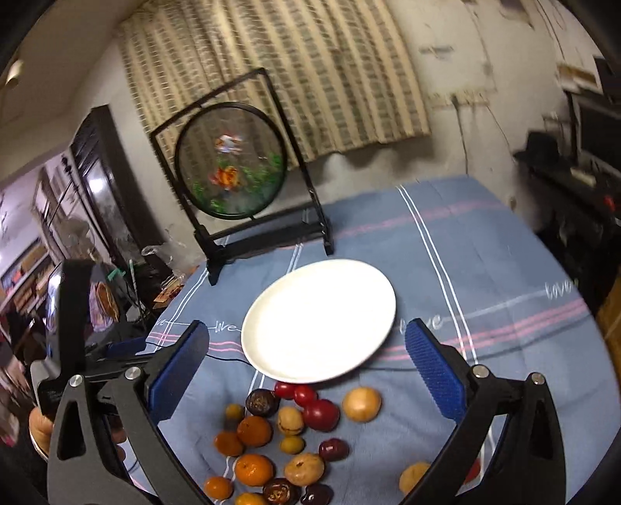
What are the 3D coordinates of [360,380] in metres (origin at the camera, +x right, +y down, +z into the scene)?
(0.068, 0.163, 0.270)

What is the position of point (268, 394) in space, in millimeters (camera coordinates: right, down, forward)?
(-54, 192, 282)

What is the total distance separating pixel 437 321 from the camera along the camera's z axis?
0.292 metres

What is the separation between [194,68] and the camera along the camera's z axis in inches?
32.11

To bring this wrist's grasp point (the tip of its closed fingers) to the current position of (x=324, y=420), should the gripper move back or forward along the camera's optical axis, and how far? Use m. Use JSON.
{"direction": "forward", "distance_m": 0.091}

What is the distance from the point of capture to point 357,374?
28.0 centimetres

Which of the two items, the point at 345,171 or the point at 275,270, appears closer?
the point at 275,270

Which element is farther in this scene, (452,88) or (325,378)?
(452,88)

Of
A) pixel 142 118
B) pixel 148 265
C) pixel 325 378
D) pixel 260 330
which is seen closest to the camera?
pixel 325 378

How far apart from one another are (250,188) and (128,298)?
1.933m

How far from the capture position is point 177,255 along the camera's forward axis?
1.244 m

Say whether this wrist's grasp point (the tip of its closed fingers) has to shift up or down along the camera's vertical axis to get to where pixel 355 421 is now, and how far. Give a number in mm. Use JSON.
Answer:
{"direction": "down", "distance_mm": 161}

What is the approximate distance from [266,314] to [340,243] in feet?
0.799

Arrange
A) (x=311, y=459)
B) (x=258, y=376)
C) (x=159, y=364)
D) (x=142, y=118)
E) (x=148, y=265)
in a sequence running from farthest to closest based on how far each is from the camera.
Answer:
1. (x=148, y=265)
2. (x=142, y=118)
3. (x=258, y=376)
4. (x=311, y=459)
5. (x=159, y=364)

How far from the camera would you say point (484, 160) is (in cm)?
89.7

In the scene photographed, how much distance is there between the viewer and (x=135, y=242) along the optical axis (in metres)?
1.374

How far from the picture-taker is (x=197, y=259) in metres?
1.359

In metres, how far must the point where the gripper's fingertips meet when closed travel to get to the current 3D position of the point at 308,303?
0.297

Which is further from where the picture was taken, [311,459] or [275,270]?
[275,270]

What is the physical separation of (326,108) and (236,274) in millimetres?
777

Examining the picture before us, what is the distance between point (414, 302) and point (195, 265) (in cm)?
129.6

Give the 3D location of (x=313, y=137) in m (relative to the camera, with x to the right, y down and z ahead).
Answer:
(0.024, -0.532, 1.005)

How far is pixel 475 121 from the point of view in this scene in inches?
31.95

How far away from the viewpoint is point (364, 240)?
0.524m

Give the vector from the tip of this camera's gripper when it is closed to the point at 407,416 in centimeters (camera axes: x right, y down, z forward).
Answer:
(11.3, 14.9, 7.8)

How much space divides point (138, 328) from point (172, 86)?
6.043ft

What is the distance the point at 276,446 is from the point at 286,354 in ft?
0.485
